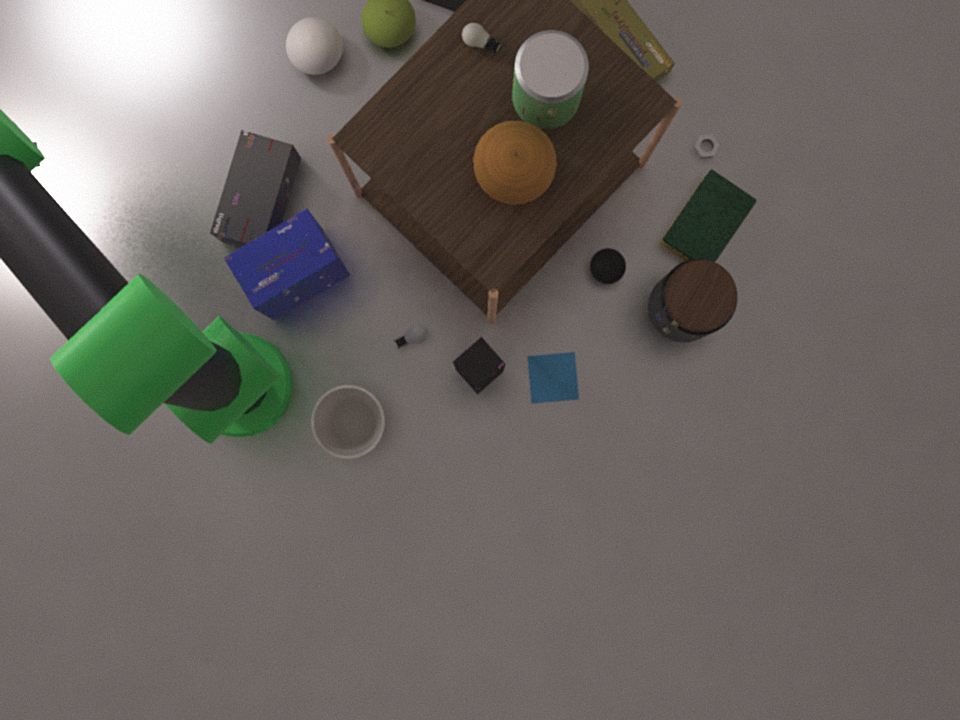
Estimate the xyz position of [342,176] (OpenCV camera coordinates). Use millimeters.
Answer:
(-165, -220, 1759)

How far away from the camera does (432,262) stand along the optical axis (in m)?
1.736

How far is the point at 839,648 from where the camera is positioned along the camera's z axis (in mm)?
1728

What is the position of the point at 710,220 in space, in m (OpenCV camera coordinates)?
(0.270, -0.164, 1.721)

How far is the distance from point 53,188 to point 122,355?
63.8 cm

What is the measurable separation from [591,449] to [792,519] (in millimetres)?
252

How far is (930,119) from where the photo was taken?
1.762 meters

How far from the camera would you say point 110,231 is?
5.761 feet

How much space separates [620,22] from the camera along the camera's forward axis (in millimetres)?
1728

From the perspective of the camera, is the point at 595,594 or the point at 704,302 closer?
the point at 704,302

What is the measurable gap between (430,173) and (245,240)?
0.332 metres

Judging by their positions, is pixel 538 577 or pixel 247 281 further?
pixel 538 577

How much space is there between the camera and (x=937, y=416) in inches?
68.61

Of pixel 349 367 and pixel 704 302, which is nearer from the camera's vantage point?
pixel 704 302

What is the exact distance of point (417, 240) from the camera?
173.7cm

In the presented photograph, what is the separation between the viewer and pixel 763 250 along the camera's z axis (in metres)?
1.754

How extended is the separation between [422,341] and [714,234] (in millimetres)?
365
